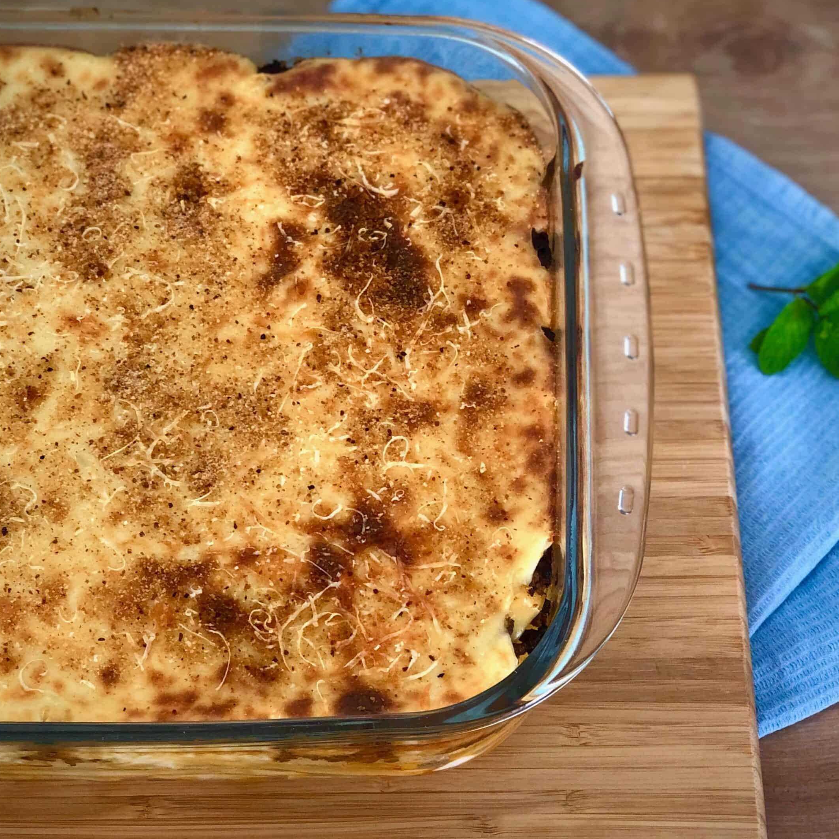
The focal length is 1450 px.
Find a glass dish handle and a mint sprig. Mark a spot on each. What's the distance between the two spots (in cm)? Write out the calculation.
Glass dish handle: at (602, 375), depth: about 48.9 cm
Mint sprig: at (825, 318), depth: about 53.0 cm
Offset in the image plane: about 8.9 cm
Depth offset = 53.0 - 48.9 = 4.1 cm
Straight-line distance = sqrt(offset in the image plane^2 + depth offset^2) = sqrt(8.9^2 + 4.1^2) = 9.8 cm
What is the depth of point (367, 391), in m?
0.476
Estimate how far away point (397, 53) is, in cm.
52.1
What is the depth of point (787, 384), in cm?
53.7
